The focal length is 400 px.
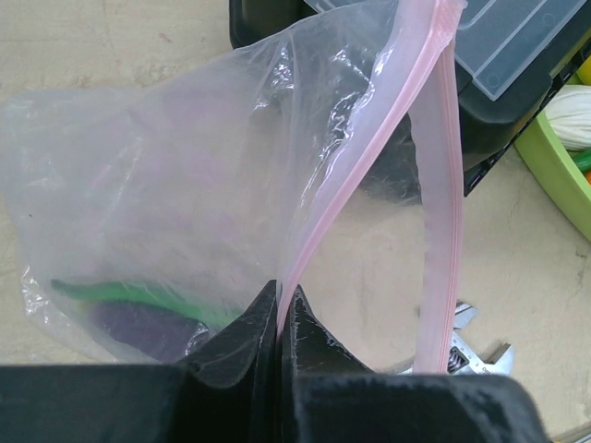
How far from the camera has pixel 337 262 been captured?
0.379 m

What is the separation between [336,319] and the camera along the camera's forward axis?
1.224ft

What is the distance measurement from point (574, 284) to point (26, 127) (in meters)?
0.552

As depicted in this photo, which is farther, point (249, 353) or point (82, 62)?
point (82, 62)

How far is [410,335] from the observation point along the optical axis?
37.5 centimetres

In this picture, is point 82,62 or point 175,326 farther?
point 82,62

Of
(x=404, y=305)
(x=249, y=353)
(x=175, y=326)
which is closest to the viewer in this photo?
(x=249, y=353)

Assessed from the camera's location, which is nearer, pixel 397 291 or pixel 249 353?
pixel 249 353

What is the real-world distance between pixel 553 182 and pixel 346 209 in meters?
0.191

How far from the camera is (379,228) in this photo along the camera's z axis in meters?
0.384

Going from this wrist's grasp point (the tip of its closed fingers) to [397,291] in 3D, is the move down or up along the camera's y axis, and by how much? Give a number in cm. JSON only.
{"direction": "down", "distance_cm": 4.2}

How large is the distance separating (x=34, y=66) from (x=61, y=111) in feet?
0.172

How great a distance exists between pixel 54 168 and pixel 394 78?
36.2 centimetres

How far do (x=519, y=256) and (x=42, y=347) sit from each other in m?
0.458

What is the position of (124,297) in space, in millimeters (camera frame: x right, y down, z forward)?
(-152, 68, 356)

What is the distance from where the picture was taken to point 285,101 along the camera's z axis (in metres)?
0.324

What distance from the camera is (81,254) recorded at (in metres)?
0.362

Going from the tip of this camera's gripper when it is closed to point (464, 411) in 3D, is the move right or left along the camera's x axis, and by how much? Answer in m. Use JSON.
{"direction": "right", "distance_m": 0.017}

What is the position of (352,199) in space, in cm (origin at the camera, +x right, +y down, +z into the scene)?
(5.5, -2.1, 38.5)

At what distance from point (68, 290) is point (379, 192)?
11.87 inches

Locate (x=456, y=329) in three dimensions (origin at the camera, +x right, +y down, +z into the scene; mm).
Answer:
(155, 104, 378)

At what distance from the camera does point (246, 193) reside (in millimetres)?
359

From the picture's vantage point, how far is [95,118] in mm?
376

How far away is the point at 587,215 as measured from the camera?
13.38 inches

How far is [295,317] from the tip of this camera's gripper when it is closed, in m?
0.044

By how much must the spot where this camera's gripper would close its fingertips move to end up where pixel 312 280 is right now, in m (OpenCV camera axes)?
(0.020, 0.030, 0.228)

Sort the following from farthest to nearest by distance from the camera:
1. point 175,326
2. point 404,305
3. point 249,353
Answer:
point 404,305 → point 175,326 → point 249,353
